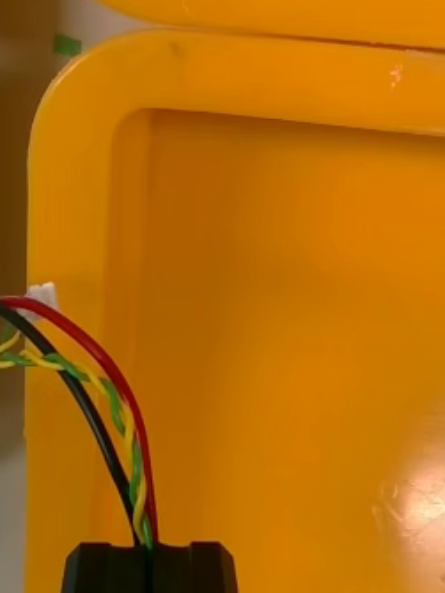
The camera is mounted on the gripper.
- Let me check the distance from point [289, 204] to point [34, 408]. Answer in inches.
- ~3.7 inches
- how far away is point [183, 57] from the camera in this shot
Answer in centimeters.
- ~12.6 centimeters
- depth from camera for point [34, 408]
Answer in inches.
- ~6.2 inches
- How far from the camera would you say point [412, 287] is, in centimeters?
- ~21.8 centimeters
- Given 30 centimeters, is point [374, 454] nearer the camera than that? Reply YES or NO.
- YES
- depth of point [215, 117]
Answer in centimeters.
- ~19.6 centimeters
